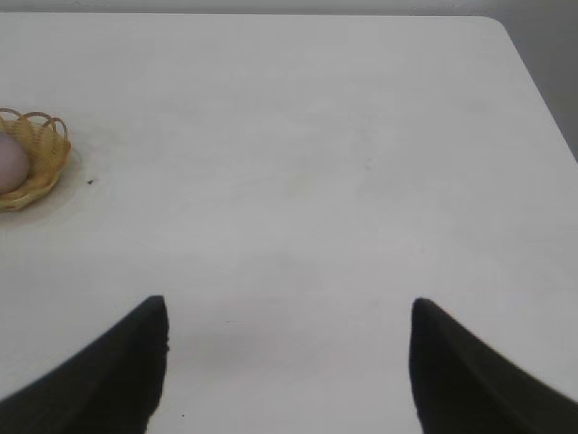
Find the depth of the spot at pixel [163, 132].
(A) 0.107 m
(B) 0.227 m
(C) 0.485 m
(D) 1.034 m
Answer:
(C)
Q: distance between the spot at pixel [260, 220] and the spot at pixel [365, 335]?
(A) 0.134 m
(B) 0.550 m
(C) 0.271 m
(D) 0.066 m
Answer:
(A)
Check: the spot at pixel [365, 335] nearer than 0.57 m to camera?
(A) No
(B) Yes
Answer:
(B)
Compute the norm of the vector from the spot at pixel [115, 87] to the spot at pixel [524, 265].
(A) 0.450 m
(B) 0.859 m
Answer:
(A)
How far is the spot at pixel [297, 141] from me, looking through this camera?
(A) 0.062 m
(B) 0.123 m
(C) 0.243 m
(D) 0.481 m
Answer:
(D)
